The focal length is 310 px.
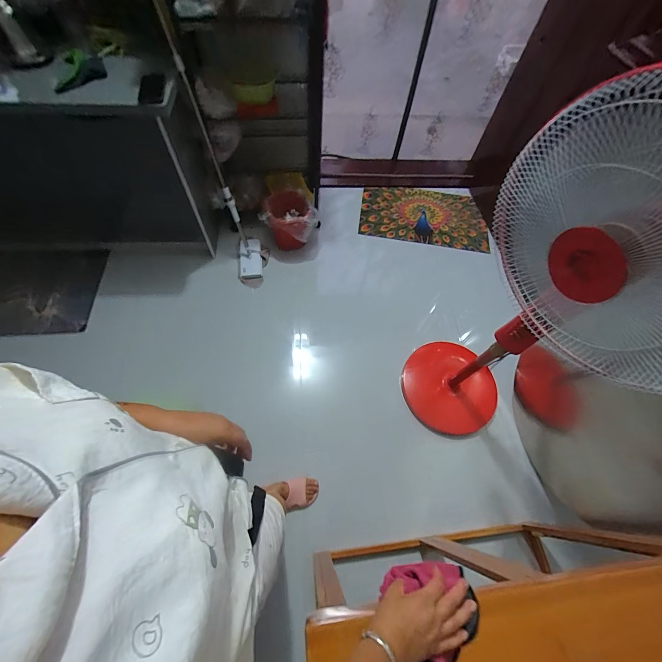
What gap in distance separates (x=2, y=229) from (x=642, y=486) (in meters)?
3.164

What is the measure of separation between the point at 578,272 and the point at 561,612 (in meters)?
0.557

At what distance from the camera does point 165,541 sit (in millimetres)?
207

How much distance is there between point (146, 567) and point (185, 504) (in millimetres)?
53

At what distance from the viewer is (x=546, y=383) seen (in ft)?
4.965

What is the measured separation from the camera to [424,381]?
174.8 cm

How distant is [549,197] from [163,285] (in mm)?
1850

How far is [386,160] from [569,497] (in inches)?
94.84

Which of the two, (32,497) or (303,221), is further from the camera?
(303,221)

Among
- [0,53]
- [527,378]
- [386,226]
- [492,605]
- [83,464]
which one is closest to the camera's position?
[83,464]

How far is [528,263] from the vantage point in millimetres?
747

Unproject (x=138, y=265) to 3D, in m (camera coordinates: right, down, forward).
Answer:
(-1.094, -0.372, 1.763)

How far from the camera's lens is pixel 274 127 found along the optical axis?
161.6 cm

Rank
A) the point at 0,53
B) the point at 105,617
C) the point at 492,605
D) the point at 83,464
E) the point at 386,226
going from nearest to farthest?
the point at 105,617 < the point at 83,464 < the point at 492,605 < the point at 0,53 < the point at 386,226

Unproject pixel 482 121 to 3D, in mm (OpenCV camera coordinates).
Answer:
(1081, -1499, 2220)

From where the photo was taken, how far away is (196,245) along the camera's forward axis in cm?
169.9

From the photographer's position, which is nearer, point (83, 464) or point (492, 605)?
point (83, 464)

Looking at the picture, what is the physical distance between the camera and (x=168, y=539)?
0.686ft

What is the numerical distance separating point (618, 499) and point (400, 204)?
1.896 meters

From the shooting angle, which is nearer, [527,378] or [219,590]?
[219,590]

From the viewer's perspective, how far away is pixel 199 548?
0.224 metres

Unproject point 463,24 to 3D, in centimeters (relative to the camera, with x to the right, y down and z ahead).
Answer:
(76.1, -175.3, 178.0)

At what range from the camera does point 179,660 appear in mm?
170
